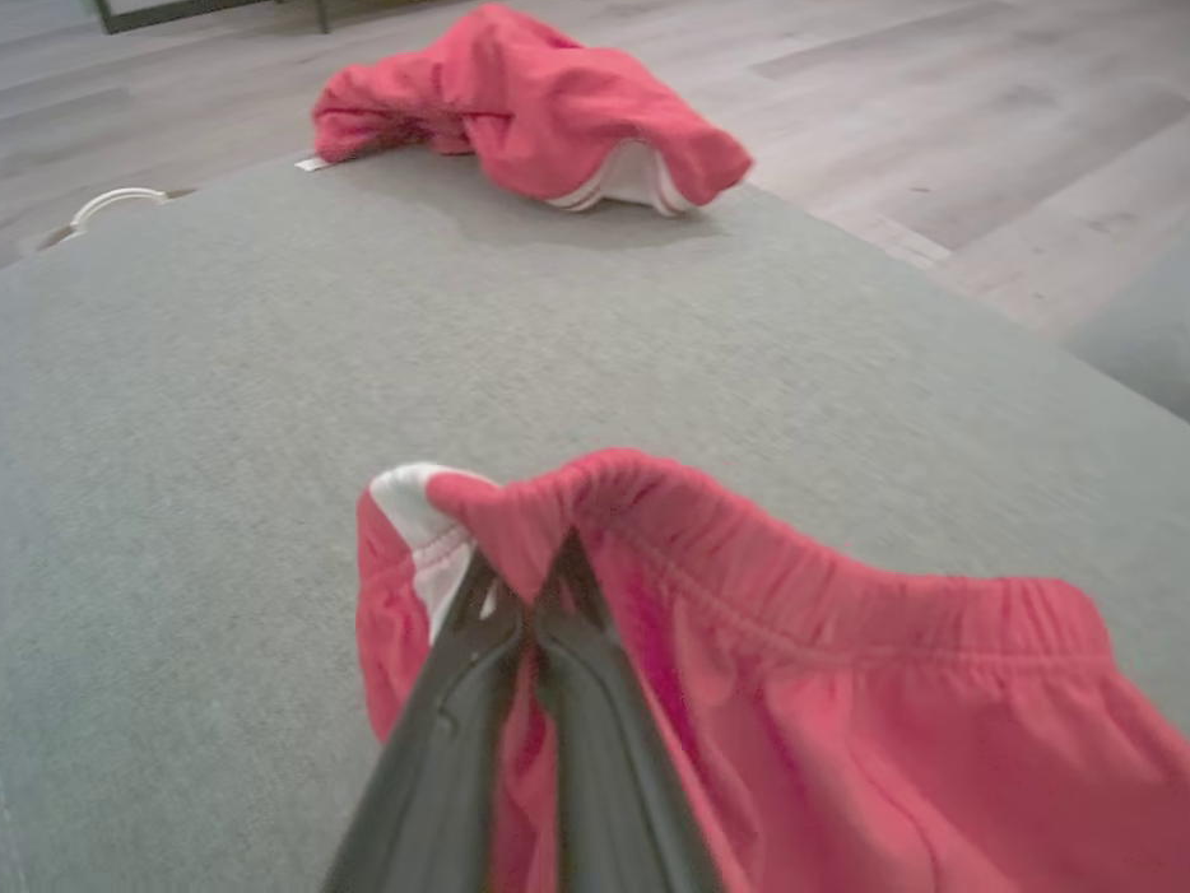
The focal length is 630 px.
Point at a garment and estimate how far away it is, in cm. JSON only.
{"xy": [584, 133], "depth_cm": 31.3}
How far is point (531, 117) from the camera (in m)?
0.31
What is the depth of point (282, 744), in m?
0.19
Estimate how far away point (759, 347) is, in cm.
27.9
